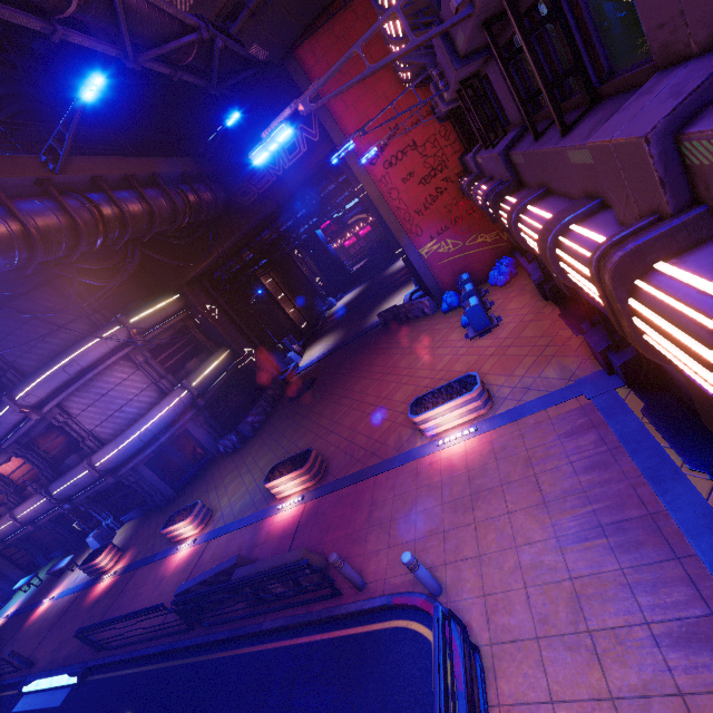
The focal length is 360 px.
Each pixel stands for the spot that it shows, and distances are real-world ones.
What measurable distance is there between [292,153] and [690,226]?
18961 millimetres

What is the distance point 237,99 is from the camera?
1738 cm

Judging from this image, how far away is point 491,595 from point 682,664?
2405 millimetres

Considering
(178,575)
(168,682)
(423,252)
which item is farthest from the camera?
(423,252)

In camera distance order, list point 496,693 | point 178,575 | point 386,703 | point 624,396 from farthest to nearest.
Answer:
point 178,575
point 624,396
point 386,703
point 496,693

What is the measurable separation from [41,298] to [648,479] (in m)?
23.6

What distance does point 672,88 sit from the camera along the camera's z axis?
2.20m

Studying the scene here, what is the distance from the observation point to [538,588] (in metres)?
5.59

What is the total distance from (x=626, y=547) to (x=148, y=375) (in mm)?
21093

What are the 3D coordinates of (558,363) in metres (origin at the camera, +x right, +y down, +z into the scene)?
(5.36, 0.19, 9.45)

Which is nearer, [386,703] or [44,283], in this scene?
[386,703]

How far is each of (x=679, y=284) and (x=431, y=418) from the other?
8184mm

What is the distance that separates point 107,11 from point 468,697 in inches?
658

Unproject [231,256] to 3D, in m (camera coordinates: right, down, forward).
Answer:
(-8.47, -6.74, 24.09)

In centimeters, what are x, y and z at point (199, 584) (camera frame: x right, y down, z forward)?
(-441, 643, 1005)

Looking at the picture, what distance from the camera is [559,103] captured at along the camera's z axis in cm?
471

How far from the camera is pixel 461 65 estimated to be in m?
5.93

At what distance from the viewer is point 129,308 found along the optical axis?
67.6ft

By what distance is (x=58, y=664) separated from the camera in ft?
43.1

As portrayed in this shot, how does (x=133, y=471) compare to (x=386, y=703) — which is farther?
(x=133, y=471)

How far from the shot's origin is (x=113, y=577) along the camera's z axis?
1647 centimetres

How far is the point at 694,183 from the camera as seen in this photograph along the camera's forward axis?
6.97ft
